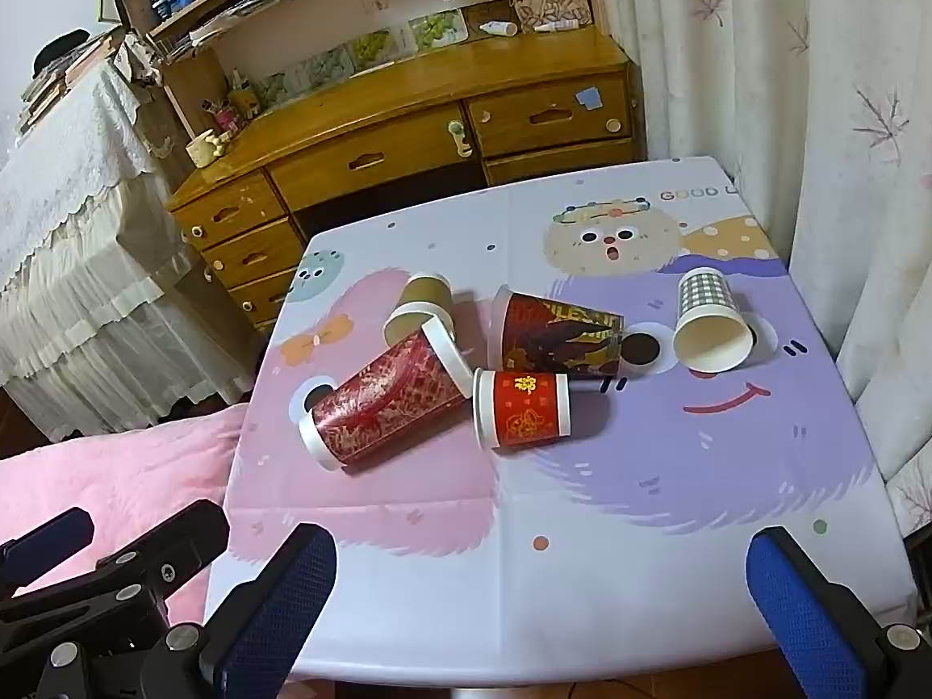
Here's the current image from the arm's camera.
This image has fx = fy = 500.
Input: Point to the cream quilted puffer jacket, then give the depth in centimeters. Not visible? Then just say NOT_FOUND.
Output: NOT_FOUND
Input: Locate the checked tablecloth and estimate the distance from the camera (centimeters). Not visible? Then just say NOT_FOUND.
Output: NOT_FOUND
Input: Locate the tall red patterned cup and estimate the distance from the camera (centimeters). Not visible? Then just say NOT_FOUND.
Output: 388,410, 46.6cm
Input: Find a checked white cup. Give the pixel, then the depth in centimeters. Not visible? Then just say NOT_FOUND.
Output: 712,321, 49.8cm
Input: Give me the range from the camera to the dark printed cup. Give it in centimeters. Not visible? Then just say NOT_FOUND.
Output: 49.0
